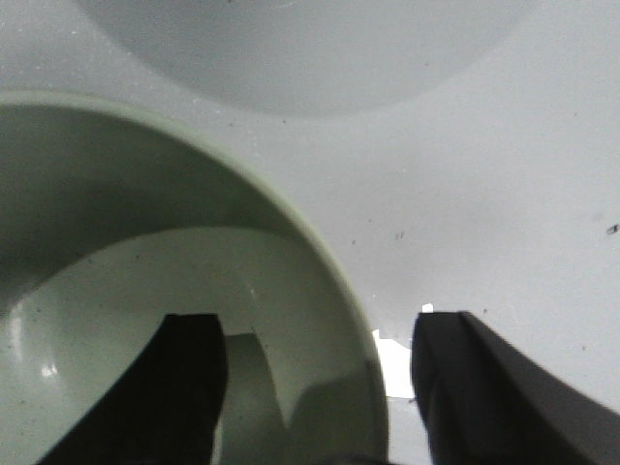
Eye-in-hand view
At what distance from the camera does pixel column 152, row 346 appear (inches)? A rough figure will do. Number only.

4

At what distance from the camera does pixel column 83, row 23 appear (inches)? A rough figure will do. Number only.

6

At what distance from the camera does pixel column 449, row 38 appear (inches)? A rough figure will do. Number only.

6

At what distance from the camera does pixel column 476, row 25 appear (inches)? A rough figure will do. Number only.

6

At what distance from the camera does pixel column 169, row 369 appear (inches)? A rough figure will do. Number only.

4

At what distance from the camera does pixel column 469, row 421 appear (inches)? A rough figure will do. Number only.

3

